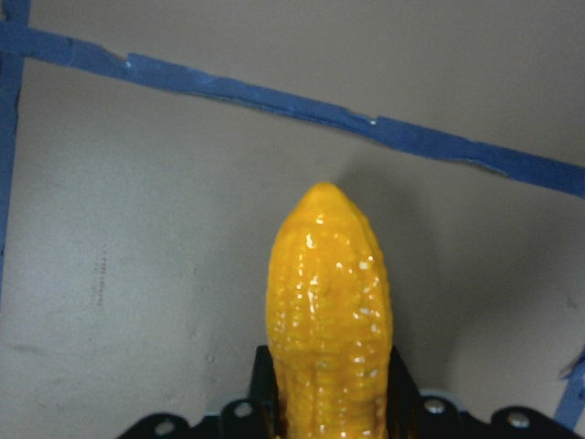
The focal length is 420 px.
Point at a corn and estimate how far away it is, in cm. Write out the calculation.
Position in the image: (327, 296)
Endpoints: (266, 310), (389, 310)
Size in the image = 389 − 266 = 123 px
Physical size ≈ 3.8 cm
Distance from the camera = focal length × physical size / size in the image = 420 × 3.8 / 123 = 13.0 cm
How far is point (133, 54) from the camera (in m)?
0.146
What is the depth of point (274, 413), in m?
0.131
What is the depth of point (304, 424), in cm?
12.4
